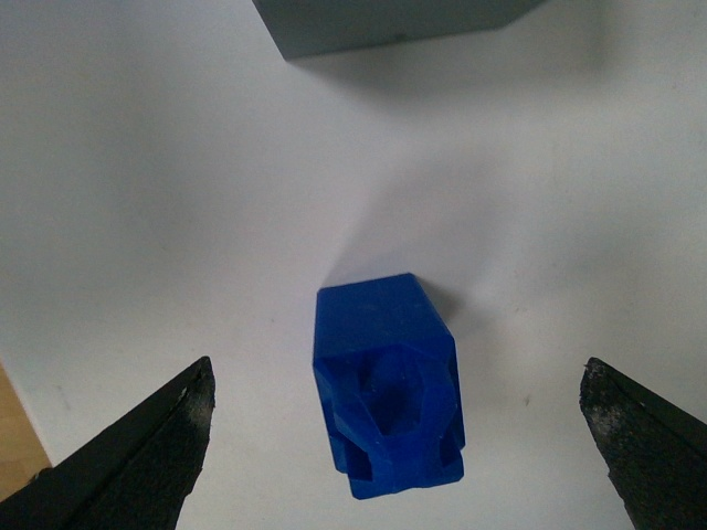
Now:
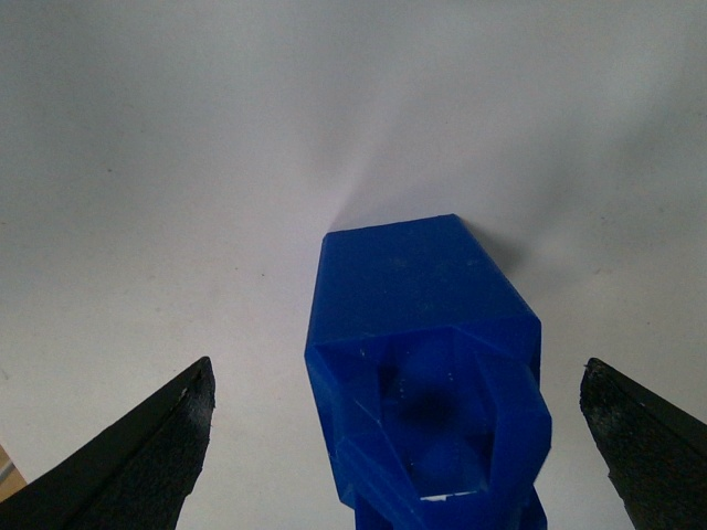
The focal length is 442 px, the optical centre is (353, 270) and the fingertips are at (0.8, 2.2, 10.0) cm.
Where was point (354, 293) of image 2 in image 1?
[342, 328]
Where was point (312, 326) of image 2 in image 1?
[315, 345]
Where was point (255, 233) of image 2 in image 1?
[268, 290]
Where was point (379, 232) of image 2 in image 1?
[357, 287]
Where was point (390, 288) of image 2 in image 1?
[365, 324]
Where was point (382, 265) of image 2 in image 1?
[360, 310]
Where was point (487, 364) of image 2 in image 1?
[424, 367]
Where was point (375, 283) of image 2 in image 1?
[355, 322]
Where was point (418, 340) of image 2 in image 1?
[381, 353]
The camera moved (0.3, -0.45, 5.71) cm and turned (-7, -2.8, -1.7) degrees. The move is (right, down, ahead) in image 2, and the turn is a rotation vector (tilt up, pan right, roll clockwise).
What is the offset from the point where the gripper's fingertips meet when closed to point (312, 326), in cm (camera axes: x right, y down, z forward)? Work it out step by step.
Match in image 1: (315, 345)
Lens distortion: small
Corrected for the turn = (315, 345) rotated by (7, 2.8, 1.7) degrees = (336, 289)
Disparity in y = 289 − 326 = -37 px
Pixels from centre = 289 − 270 = 19 px
Depth = (focal length × move down − pixels from centre × move ahead) / disparity = (442 × (-0.45) − 19 × 5.71) / (-37) = (-198.9 − 108.49) / (-37) = -307.39 / (-37) = 8.3 cm
Right of the camera = (x − centre x) × depth / focal length = (312 − 353) × 8.3 / 442 = -0.8 cm
Down from the camera = (y − centre y) × depth / focal length = (326 − 270) × 8.3 / 442 = 1.1 cm
Offset = (right, down, depth) − fingertips = (-0.8, 1.1, 8.3) − (0.8, 2.2, 10.0) = (-1.6, -1.1, -1.7) cm
Would closing now pinch that exact spot? no
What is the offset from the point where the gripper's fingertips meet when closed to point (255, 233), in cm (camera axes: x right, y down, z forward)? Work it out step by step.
Match in image 1: (268, 290)
Lens distortion: small
Corrected for the turn = (268, 290) rotated by (7, 2.8, 1.7) degrees = (290, 234)
Disparity in x = 290 − 255 = 35 px
Pixels from centre = 290 − 353 = -63 px
Depth = (focal length × move right − pixels from centre × move ahead) / disparity = (442 × 0.3 − (-63) × 5.71) / 35 = (132.6 − (-359.73)) / 35 = 492.33 / 35 = 14.1 cm
Right of the camera = (x − centre x) × depth / focal length = (255 − 353) × 14.1 / 442 = -3.1 cm
Down from the camera = (y − centre y) × depth / focal length = (233 − 270) × 14.1 / 442 = -1.2 cm
Offset = (right, down, depth) − fingertips = (-3.1, -1.2, 14.1) − (0.8, 2.2, 10.0) = (-3.9, -3.4, 4.1) cm
Would closing now pinch that exact spot? no
